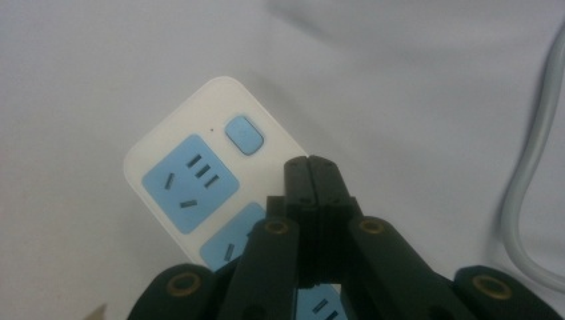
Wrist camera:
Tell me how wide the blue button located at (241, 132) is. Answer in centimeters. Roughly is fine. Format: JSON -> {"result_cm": 1}
